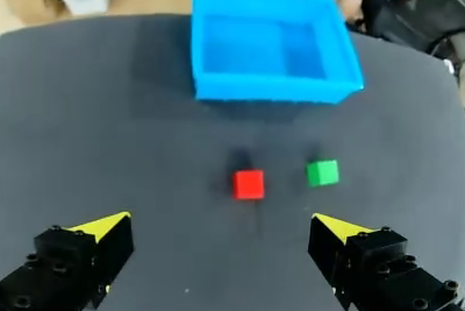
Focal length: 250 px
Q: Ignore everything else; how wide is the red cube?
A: 3.8 cm
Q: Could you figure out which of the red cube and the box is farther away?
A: The box
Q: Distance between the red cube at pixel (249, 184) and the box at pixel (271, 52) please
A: 20.7 cm
